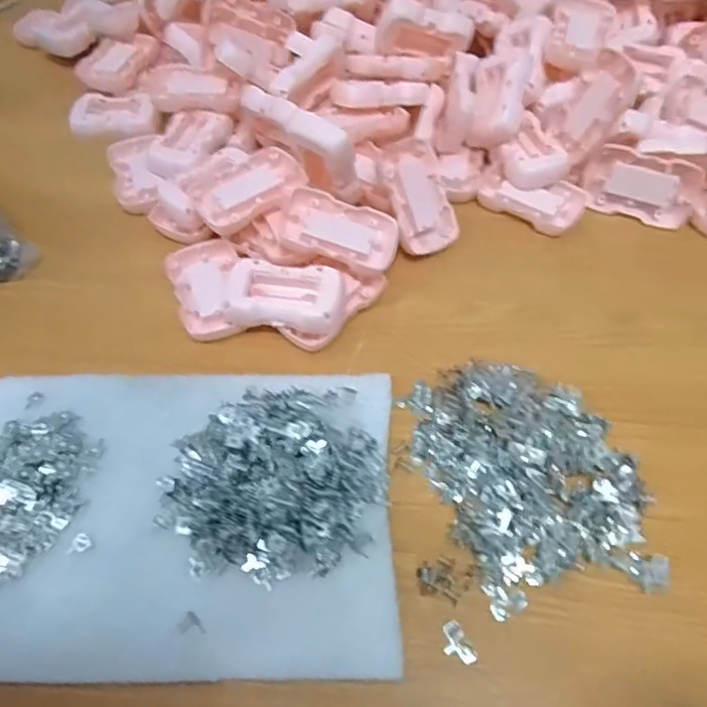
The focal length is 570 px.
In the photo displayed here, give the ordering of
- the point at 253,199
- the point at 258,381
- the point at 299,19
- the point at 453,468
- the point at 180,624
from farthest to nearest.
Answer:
1. the point at 299,19
2. the point at 253,199
3. the point at 258,381
4. the point at 453,468
5. the point at 180,624

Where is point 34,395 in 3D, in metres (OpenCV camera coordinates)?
(-0.223, 0.029, 0.399)

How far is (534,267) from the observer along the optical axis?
0.47 metres

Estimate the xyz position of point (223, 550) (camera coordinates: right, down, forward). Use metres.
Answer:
(-0.074, 0.112, 0.325)

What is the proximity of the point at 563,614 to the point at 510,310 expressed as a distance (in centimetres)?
22.1

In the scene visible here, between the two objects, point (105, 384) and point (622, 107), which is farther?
point (622, 107)

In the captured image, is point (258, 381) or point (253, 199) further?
point (253, 199)

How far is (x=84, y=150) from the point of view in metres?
0.74

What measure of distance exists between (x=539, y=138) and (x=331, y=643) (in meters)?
0.45

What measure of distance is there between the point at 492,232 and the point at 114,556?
1.225ft

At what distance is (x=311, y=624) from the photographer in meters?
0.32

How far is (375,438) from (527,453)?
0.10 metres

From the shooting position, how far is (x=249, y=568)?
12.94 inches

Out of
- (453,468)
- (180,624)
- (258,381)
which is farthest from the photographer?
(258,381)

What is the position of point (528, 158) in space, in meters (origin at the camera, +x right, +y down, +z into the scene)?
(0.152, -0.169, 0.495)

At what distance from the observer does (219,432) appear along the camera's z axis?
35.4 centimetres

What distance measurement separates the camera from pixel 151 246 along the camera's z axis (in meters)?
0.50

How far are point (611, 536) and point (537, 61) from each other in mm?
411

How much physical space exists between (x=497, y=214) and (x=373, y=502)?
0.28 metres

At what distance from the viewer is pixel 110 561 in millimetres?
335

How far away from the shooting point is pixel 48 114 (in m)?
0.76

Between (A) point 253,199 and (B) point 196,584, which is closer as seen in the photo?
(B) point 196,584

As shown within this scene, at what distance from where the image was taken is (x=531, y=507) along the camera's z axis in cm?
34.2
